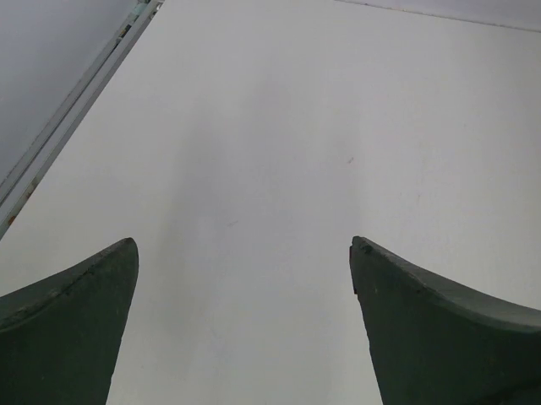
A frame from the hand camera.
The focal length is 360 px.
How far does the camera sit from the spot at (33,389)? 7.2 centimeters.
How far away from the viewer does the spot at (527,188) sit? 31.4 centimeters.
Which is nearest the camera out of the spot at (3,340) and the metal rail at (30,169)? The spot at (3,340).
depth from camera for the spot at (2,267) 24.0 centimeters.
